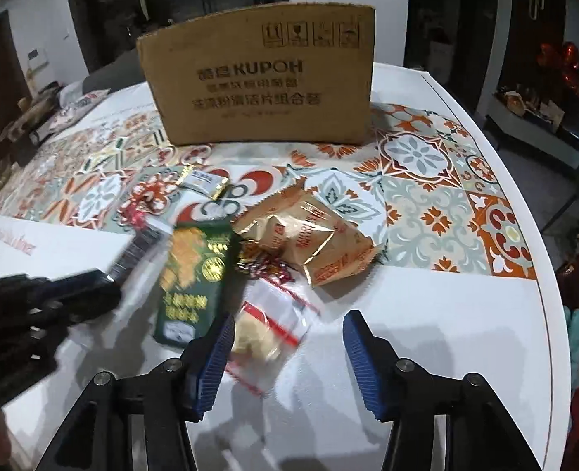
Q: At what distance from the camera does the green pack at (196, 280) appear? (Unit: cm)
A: 14 centimeters
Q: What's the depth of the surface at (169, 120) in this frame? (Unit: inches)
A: 10 inches
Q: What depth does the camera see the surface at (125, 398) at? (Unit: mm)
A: 58 millimeters
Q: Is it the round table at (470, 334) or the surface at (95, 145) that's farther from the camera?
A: the surface at (95, 145)
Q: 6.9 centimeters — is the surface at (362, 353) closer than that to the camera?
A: no
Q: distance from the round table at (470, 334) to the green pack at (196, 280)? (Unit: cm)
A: 18 centimeters
